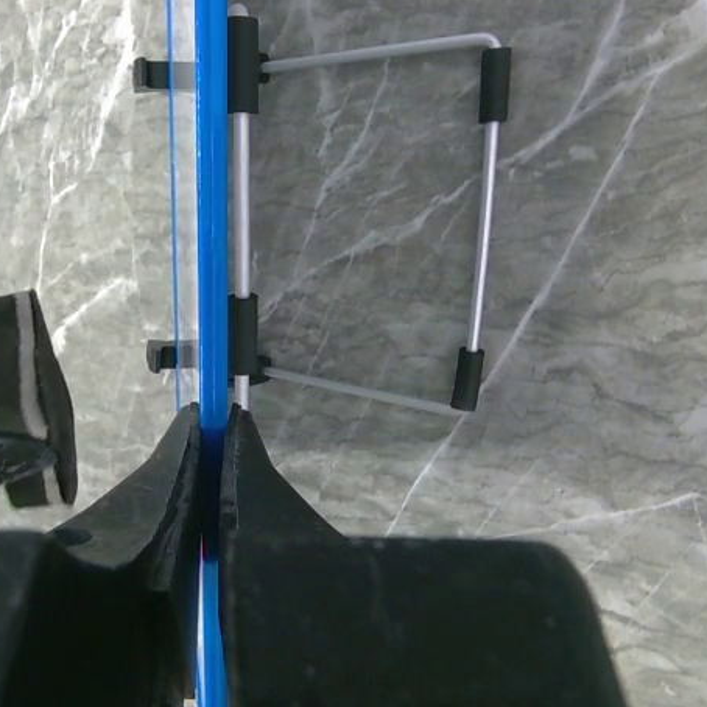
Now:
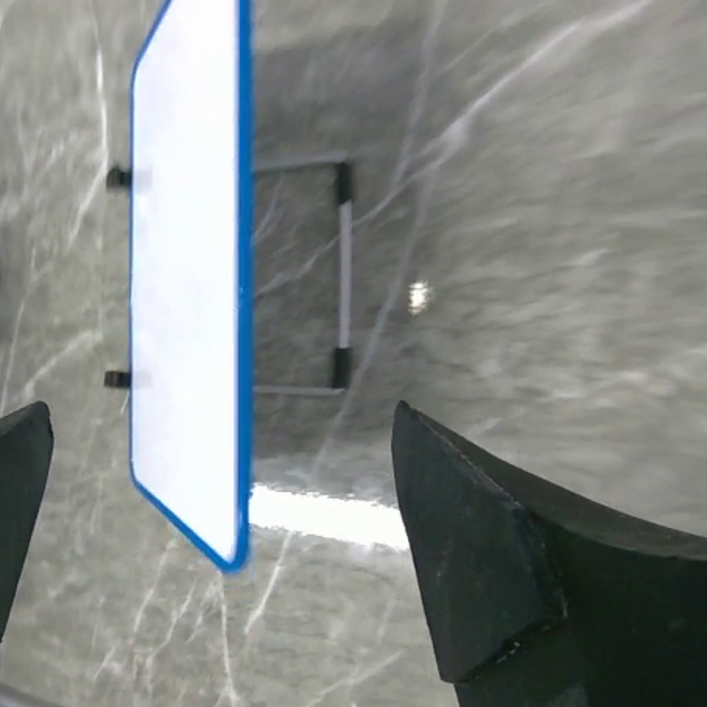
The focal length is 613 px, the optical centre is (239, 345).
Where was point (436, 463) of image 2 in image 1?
on the gripper
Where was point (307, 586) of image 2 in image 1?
hidden
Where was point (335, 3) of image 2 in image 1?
out of view
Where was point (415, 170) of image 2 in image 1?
[619, 77]
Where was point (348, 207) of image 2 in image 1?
[494, 132]
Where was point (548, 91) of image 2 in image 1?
out of view
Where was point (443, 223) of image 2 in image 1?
[658, 176]
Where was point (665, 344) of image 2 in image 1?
out of view
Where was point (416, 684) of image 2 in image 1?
out of view
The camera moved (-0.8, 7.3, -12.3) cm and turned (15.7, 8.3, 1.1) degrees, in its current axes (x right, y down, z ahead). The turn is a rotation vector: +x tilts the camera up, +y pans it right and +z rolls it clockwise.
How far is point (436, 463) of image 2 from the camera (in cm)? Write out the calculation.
In image 1: it moves with the camera, so can't triangulate
Estimated depth ~ 11.4 cm
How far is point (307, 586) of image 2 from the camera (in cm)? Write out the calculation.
In image 1: hidden, so can't triangulate
Estimated depth ~ 40.1 cm
